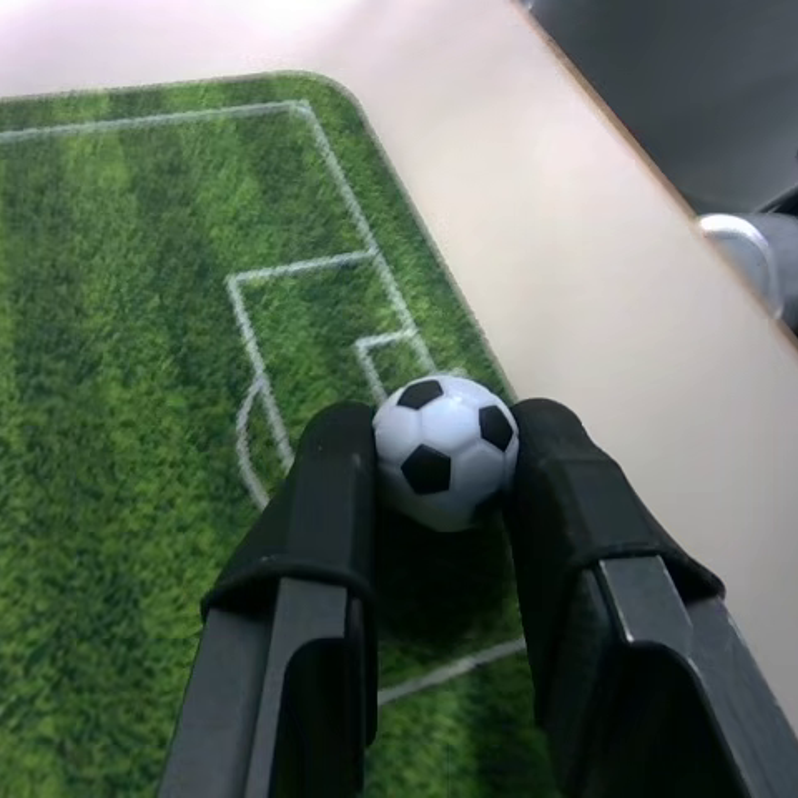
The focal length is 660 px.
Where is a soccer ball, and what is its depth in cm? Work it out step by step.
Pixel: (444, 451)
Edges: (392, 504), (489, 393)
Span in pixels = √((489 − 392)² + (504 − 393)²) = 147 px
Real span ≈ 2.0 cm
Depth = focal length × real span / span in pixels = 660 × 2.0 / 147 = 9.0 cm
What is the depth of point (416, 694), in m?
0.092
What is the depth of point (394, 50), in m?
0.174
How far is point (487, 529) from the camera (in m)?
0.105
